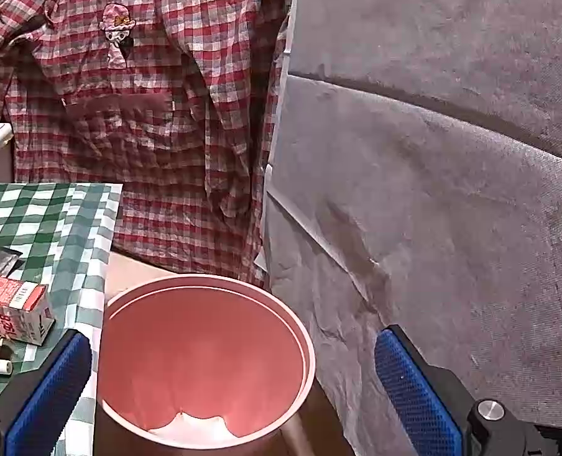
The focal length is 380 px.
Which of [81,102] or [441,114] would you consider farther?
[81,102]

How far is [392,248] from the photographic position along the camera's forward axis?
32.4 centimetres

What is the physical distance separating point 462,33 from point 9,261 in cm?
50.9

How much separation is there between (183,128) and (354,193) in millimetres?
474

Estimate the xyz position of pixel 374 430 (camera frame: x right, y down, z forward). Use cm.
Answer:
(9.5, 19.2, 32.2)

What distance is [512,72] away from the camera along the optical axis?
18.6 cm

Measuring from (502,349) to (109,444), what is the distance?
55.0 cm

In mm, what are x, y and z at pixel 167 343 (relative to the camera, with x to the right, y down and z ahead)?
(-156, 163, 501)

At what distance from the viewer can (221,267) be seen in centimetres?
86.7

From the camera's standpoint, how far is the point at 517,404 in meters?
0.18

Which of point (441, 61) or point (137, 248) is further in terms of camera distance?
point (137, 248)

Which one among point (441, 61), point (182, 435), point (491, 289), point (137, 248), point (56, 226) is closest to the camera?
point (491, 289)

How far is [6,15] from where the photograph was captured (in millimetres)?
627

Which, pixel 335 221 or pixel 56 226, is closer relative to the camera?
pixel 335 221

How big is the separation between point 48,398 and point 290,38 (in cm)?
57.4

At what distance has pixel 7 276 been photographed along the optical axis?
1.190 feet

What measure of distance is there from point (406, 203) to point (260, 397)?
0.35m

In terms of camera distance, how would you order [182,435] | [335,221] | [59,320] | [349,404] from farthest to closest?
[182,435], [335,221], [349,404], [59,320]

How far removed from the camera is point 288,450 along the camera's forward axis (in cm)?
54.9

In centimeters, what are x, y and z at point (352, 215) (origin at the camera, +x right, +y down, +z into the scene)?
(7.4, -1.2, 38.8)

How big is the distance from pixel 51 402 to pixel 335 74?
1.377 ft

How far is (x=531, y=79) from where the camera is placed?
173mm

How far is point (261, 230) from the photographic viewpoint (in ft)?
2.25
